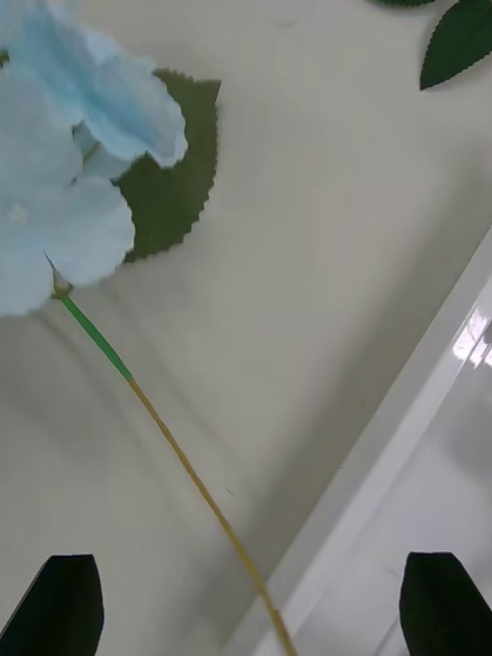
[INFO] pixel (173, 559) depth value: 23.1cm.
[INFO] front-most of pixel (42, 654), pixel (278, 474): Pixel (42, 654).
[INFO] pixel (200, 164) z-depth: 23.5cm.
[INFO] camera range to pixel (332, 389): 24.2cm.
